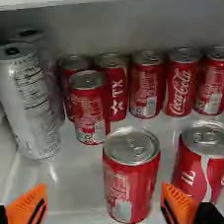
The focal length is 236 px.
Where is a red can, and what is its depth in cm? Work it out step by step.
Position in the image: (131, 177)
Opposite edges: (104, 176), (157, 176)
Apparent span = 157 - 104 = 53 px
Actual span ≈ 5.2 cm
Distance from the camera = focal length × actual span / apparent span = 236 × 5.2 / 53 = 23.2 cm
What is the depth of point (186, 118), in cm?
42.2
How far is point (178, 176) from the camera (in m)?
0.250
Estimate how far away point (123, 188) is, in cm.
22.9
